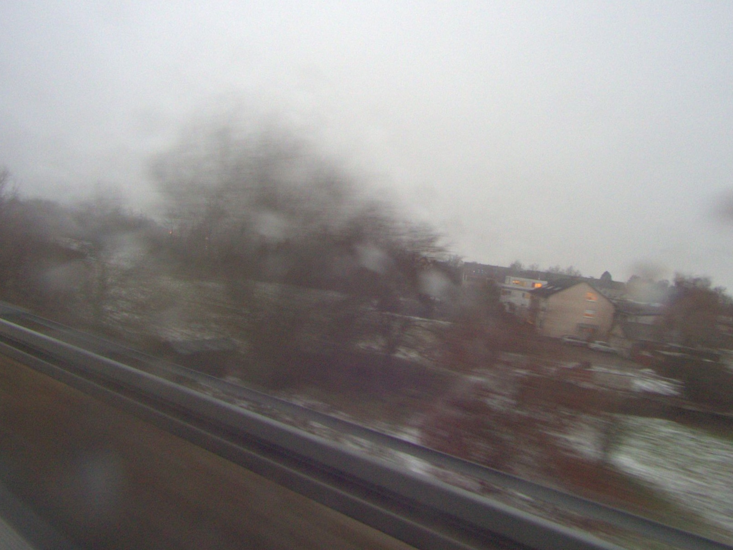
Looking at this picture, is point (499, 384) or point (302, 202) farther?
point (499, 384)

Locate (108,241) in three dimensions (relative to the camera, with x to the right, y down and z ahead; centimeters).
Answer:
(-1299, -162, 2330)

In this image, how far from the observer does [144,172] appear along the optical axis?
917cm

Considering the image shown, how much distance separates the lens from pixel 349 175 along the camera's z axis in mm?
9657

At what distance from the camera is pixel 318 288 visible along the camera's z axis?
368 inches

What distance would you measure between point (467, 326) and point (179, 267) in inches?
294

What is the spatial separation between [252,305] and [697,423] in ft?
132

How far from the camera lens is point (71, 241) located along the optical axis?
71.8 ft

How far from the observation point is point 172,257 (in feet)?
34.4

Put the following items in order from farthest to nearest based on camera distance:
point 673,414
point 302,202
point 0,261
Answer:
point 673,414 > point 0,261 > point 302,202

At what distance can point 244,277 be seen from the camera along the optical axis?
962 cm

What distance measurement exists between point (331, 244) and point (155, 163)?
380cm

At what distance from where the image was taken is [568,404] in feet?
39.5

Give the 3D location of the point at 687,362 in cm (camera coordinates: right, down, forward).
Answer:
(2775, 728, 3793)

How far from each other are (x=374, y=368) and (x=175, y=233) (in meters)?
6.25

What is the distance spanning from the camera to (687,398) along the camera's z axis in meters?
38.6

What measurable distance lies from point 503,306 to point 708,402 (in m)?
37.4

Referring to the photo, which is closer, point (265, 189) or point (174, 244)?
point (265, 189)

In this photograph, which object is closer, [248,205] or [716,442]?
[248,205]

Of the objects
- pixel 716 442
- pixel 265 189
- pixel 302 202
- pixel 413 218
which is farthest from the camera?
pixel 716 442

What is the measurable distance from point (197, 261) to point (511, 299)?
332 inches

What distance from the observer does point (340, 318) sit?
382 inches

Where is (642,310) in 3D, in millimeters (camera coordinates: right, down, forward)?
(14456, 1796, 23204)
